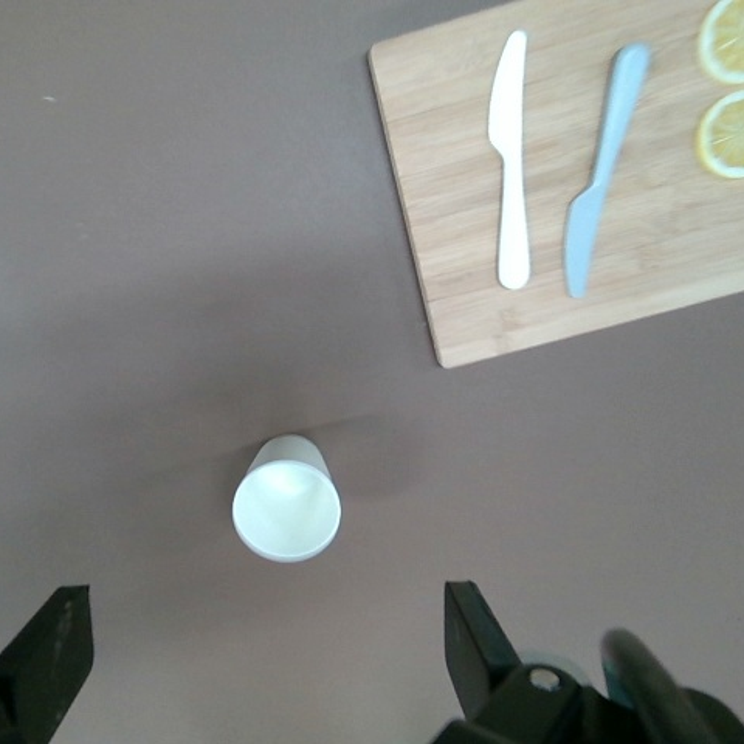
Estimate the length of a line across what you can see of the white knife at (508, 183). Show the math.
Real size ≈ 17.2 cm
Endpoints: (506, 39), (510, 289)
Size in pixels = √((510 − 506)² + (289 − 39)²) = 250 px
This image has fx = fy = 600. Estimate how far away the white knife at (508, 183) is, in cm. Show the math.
Depth = focal length × real size ÷ size in pixels = 600 × 17.2 ÷ 250 = 41.3 cm
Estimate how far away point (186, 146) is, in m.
0.44
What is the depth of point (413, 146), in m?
0.43
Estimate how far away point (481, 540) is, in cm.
51.9
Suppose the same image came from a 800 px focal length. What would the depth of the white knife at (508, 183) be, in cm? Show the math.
Depth = focal length × real size ÷ size in pixels = 800 × 17.2 ÷ 250 = 55.0 cm
